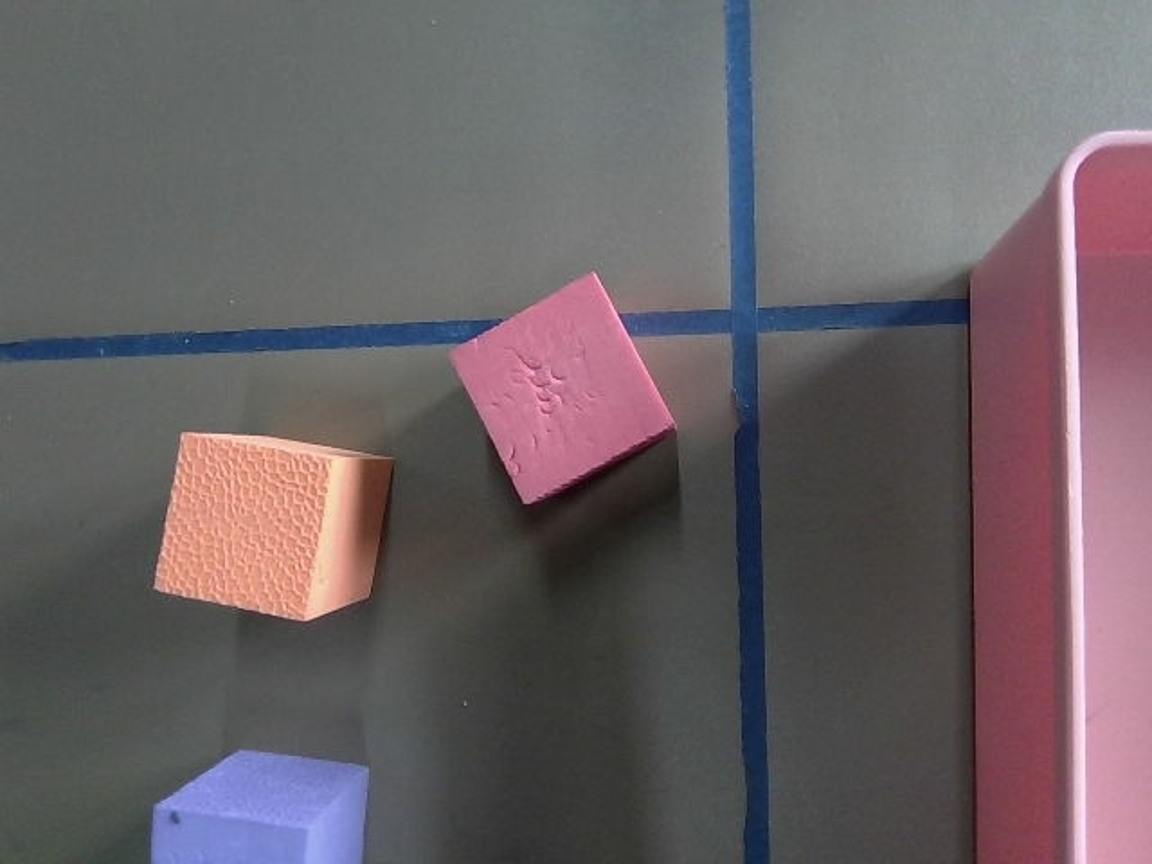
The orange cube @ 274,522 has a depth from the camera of 302 mm.
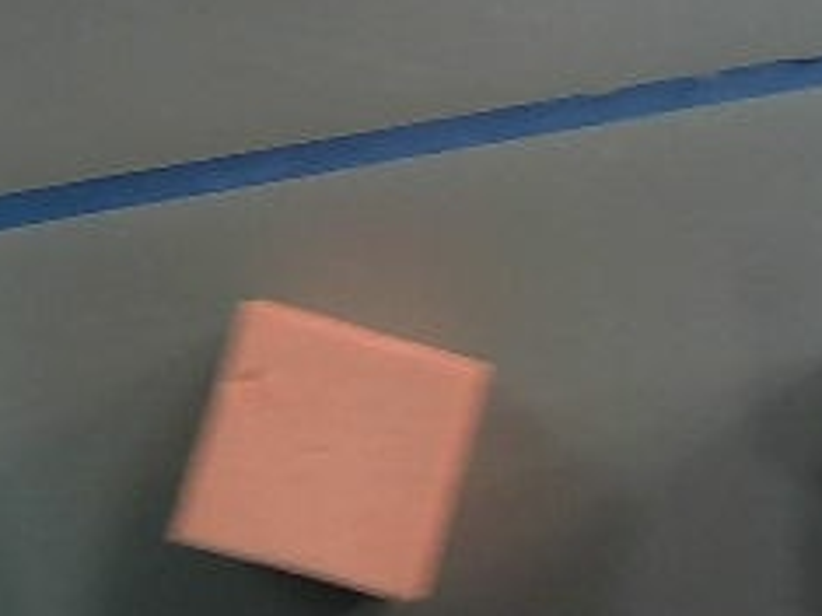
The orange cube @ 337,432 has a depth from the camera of 401 mm.
